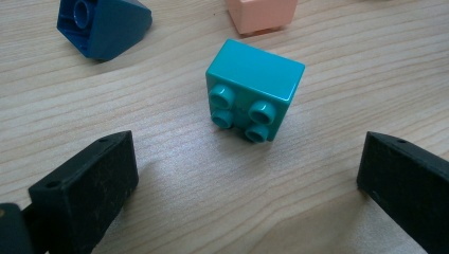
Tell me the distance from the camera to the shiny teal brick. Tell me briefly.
That's 3.2 inches.
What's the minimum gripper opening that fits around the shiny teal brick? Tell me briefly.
I'd say 1.2 inches.
